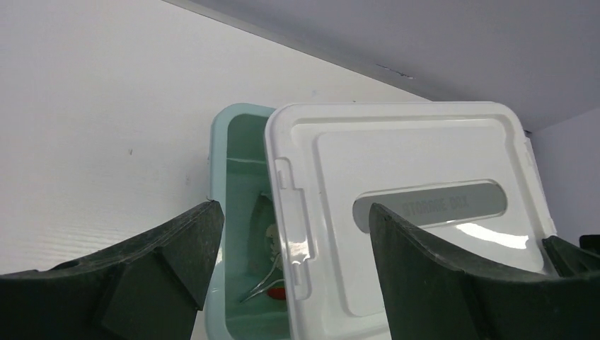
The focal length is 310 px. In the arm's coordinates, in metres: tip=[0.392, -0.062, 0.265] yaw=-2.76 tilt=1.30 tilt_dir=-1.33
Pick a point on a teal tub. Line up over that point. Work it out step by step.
Teal tub: pixel (252, 320)
Going straight down, the gripper lands at: (205, 259)
Gap right in the picture ≈ 0.063 m
Gap up in the picture ≈ -0.067 m
Picture right, in the arm's axes = (cos(yaw), sin(yaw)) = (cos(-2.76), sin(-2.76)) = (-0.928, -0.372)
Picture up, in the arm's axes = (-sin(yaw), cos(yaw)) = (0.372, -0.928)
Move = gap right · picture right + gap up · picture up = 0.063 · (-0.928, -0.372) + (-0.067) · (0.372, -0.928) = (-0.083, 0.039) m
New position = tip + move = (0.392, -0.062) + (-0.083, 0.039) = (0.309, -0.023) m
Length of the move = √((-0.083)² + 0.039²) = 0.092 m
Lined up before the move (within 0.02 m)? 0.092 ≥ 0.02, so no
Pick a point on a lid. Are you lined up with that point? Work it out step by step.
Lid: pixel (430, 159)
Going straight down, the gripper lands at: (205, 259)
Gap right in the picture ≈ 0.152 m
Gap up in the picture ≈ 0.076 m
Picture right, in the arm's axes = (cos(yaw), sin(yaw)) = (cos(-2.76), sin(-2.76)) = (-0.928, -0.372)
Picture up, in the arm's axes = (-sin(yaw), cos(yaw)) = (0.372, -0.928)
Move = gap right · picture right + gap up · picture up = 0.152 · (-0.928, -0.372) + 0.076 · (0.372, -0.928) = (-0.113, -0.127) m
New position = tip + move = (0.392, -0.062) + (-0.113, -0.127) = (0.279, -0.189) m
Length of the move = √((-0.113)² + (-0.127)²) = 0.170 m
Lined up (within 0.02 m)? 0.170 ≥ 0.02, so no
